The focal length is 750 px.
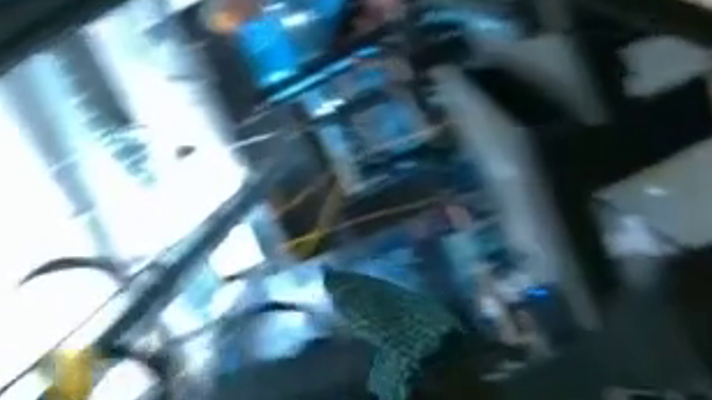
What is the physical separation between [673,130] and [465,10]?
33.4cm

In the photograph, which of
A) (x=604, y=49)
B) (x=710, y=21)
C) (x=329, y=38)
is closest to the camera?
(x=710, y=21)

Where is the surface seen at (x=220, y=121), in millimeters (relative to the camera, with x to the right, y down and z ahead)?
(-823, -466, 4589)

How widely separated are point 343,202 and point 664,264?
393.0cm

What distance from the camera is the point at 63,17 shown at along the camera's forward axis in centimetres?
45.2

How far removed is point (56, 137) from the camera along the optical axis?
174.19 inches

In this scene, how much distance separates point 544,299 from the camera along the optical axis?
997 millimetres

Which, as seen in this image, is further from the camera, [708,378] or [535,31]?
[535,31]

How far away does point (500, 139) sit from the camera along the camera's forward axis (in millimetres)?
938

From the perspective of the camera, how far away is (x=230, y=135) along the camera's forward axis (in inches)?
180.26

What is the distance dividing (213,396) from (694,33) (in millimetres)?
378

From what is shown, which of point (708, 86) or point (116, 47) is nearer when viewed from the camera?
point (708, 86)

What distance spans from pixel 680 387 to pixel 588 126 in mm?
442

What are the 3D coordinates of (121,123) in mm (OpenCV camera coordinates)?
(-1431, -457, 4579)

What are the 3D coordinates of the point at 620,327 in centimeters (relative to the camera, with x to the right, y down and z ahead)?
(17.2, 8.3, 48.9)

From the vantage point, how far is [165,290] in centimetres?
342.3

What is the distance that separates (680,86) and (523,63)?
21.3 centimetres

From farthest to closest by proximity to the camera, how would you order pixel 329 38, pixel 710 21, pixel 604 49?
pixel 329 38 > pixel 604 49 > pixel 710 21

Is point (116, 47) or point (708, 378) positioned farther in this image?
point (116, 47)

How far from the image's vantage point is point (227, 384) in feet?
0.587

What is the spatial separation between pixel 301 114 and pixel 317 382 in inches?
172.50

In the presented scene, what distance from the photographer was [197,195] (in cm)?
463.2

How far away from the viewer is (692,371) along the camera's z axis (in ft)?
1.503
